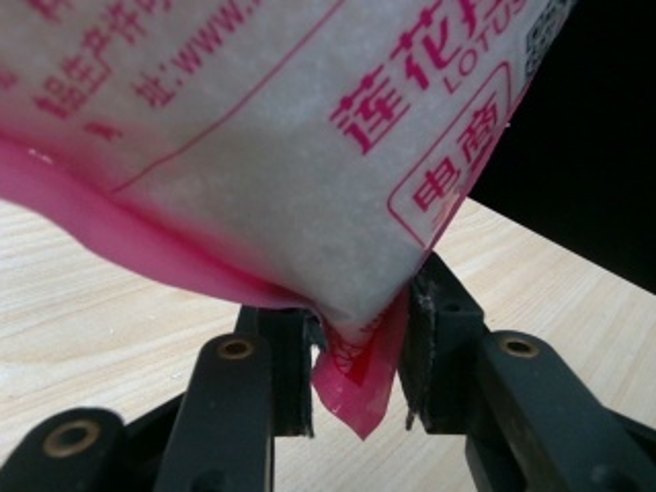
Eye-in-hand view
further back: the spot at pixel (431, 419) or the spot at pixel (3, 273): the spot at pixel (3, 273)
the spot at pixel (52, 454) depth: 5.2 cm
farther object (the spot at pixel (546, 333) | the spot at pixel (113, 339)): the spot at pixel (546, 333)
d(the spot at pixel (52, 454), the spot at pixel (85, 298)): 14.4 cm
